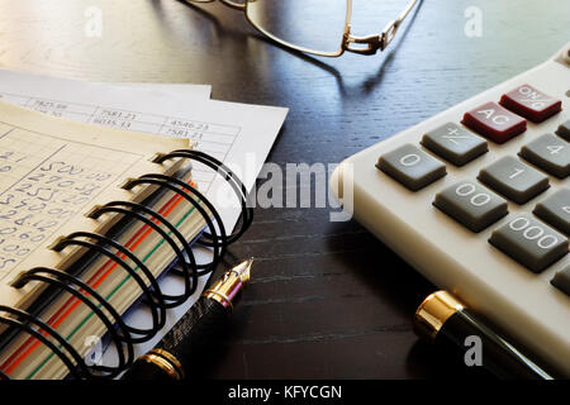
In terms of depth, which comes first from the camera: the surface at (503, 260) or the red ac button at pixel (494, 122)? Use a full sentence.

Of the surface at (503, 260) and the red ac button at pixel (494, 122), nearest the camera position is the surface at (503, 260).

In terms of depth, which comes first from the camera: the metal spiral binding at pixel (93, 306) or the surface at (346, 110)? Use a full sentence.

Of the metal spiral binding at pixel (93, 306) and the surface at (346, 110), nearest the camera position is the metal spiral binding at pixel (93, 306).

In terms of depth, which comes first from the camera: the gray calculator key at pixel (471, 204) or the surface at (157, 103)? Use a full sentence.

Of the gray calculator key at pixel (471, 204) and the surface at (157, 103), nearest the camera position is the gray calculator key at pixel (471, 204).

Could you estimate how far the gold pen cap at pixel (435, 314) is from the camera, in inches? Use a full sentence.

Looking through the camera, the gold pen cap at pixel (435, 314) is about 7.2 inches away.

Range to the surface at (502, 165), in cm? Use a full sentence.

In this image, the depth of the surface at (502, 165) is roughly 20.6 centimetres.

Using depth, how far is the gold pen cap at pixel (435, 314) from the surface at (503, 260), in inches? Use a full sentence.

The distance separating the gold pen cap at pixel (435, 314) and the surface at (503, 260) is roughly 0.8 inches.

